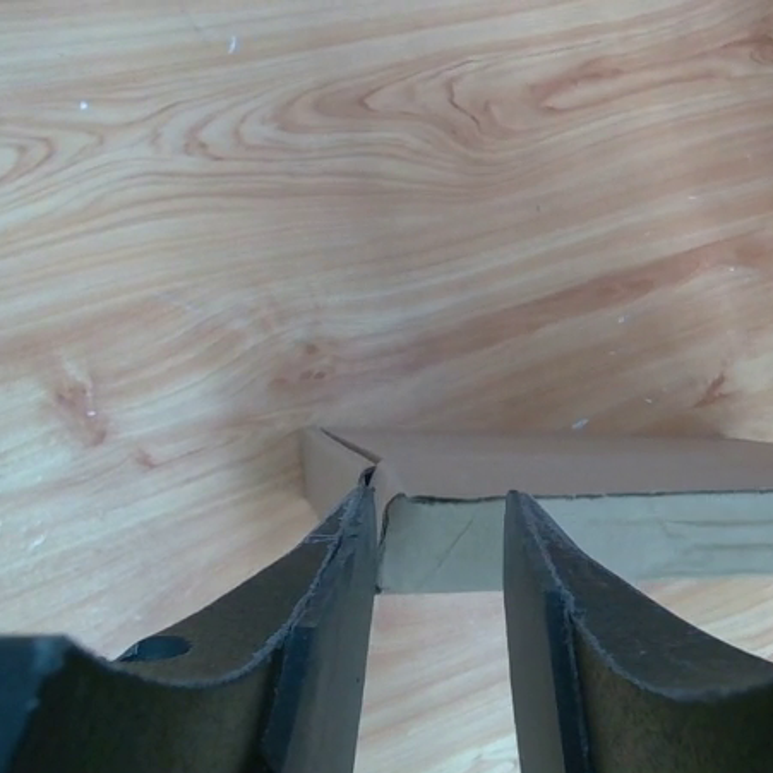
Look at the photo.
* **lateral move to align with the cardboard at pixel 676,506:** Right by 60 mm.
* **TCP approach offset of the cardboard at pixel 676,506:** 20 mm.
